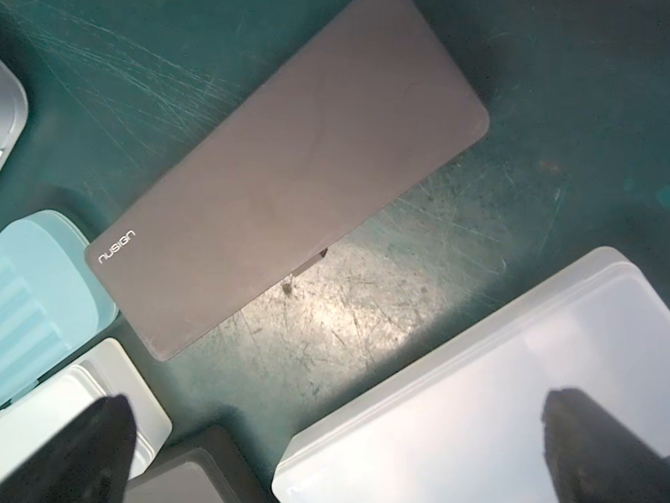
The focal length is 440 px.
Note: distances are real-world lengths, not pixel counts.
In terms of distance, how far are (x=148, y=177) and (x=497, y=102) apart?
0.17 meters

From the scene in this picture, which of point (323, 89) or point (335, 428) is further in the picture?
point (335, 428)

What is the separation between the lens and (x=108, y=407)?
9.5 cm

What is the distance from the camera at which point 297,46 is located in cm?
18.6

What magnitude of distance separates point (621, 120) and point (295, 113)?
0.423 feet

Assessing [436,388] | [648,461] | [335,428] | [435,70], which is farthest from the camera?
[335,428]

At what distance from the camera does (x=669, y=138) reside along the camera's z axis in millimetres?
169

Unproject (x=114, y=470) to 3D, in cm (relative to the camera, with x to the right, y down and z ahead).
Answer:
(-4.6, 4.2, 9.8)

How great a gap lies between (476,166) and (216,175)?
0.370 ft

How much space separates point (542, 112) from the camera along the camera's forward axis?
175 millimetres

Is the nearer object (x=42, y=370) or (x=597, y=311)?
(x=597, y=311)

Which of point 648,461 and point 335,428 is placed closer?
point 648,461

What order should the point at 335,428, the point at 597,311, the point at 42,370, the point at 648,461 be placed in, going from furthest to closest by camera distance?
1. the point at 42,370
2. the point at 335,428
3. the point at 597,311
4. the point at 648,461

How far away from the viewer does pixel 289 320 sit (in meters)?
0.24

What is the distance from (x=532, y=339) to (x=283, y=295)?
117mm

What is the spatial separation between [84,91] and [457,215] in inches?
7.70

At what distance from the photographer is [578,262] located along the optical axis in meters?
0.19

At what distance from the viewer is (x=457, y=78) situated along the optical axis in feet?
0.50

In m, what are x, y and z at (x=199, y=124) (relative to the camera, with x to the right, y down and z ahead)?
(-0.067, -0.059, 0.209)

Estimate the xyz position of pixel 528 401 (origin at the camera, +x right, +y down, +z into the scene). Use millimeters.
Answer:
(81, 57, 197)

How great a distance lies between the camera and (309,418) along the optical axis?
25.6 centimetres

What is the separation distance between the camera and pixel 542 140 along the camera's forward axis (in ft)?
0.59

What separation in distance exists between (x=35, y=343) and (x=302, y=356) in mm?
154
